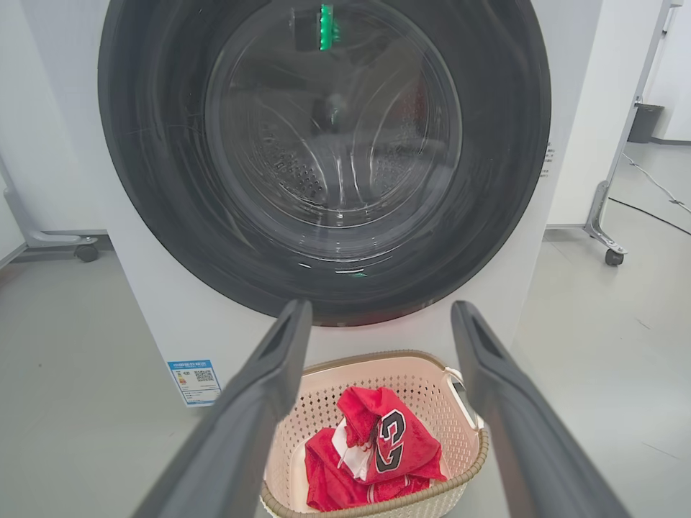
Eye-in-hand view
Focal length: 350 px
Q: Using depth, how far is the red clothes located at (358, 467) from the basket located at (374, 361)?
A) 151 mm
B) 284 mm
A: A
Q: Order the closed door located at (502, 144) and the red clothes located at (358, 467) by distance to the camera: which is closest?
A) the closed door
B) the red clothes
A: A
Q: Check the photo: how much farther is the basket located at (374, 361) than point (130, 218)?
A) 97 mm
B) 141 mm
A: A
Q: Is point (591, 388) more in the foreground than point (2, 179)?
A) Yes
B) No
A: A
Q: Could you estimate how far point (662, 140) is from the camera?
A) 2672 mm
B) 3945 mm
A: A
Q: Estimate depth: point (579, 263).
A) 1049 mm
B) 600 mm
A: A
